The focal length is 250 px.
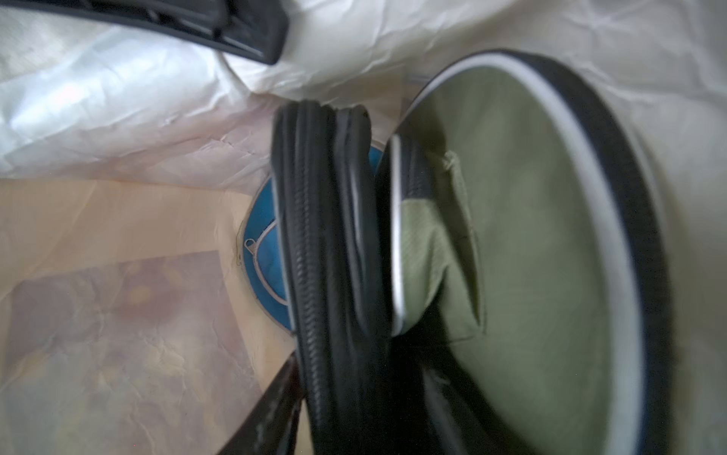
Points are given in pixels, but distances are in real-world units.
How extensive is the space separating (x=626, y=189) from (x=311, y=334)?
77 millimetres

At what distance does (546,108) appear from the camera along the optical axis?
0.193 ft

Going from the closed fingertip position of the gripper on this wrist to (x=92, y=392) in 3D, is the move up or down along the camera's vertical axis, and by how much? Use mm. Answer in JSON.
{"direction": "down", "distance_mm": 55}

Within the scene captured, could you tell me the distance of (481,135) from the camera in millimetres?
76

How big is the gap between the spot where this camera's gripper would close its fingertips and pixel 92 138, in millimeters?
134

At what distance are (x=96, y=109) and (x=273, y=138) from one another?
0.243ft

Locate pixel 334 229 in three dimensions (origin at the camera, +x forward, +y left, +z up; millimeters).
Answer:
(72, 7, -1)

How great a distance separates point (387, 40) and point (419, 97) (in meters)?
0.02

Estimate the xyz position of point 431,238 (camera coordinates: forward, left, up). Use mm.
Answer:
(76, -21, -4)

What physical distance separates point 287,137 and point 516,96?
60 millimetres

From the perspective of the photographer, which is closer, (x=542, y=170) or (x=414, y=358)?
(x=542, y=170)

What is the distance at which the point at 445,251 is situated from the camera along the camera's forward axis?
76 mm

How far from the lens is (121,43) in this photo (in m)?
0.08

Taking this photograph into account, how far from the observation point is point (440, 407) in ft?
0.23

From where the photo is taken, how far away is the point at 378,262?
0.07 metres

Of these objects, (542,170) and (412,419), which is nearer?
(542,170)

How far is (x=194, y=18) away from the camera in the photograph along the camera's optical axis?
0.07 meters

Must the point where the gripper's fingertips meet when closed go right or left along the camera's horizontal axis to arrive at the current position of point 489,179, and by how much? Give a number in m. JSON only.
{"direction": "right", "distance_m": 0.037}

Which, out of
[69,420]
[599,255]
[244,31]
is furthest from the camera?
[69,420]

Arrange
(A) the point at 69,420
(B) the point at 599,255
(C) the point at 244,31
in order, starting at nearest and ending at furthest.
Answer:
(B) the point at 599,255
(C) the point at 244,31
(A) the point at 69,420

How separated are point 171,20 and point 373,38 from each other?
59 mm

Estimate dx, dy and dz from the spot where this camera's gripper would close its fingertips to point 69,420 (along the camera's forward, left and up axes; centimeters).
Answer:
(6.5, 18.3, -6.4)

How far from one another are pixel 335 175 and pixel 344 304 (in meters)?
0.03

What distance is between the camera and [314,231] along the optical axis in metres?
0.07

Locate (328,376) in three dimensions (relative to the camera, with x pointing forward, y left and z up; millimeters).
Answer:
(69, 8, -38)

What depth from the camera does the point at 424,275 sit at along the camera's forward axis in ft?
0.25
